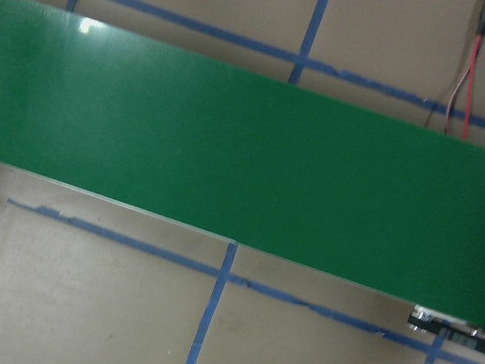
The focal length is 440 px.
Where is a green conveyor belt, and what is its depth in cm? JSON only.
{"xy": [379, 202], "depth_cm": 37.5}
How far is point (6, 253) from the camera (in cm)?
48.1
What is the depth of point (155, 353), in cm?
48.0
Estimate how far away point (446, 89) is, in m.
0.428
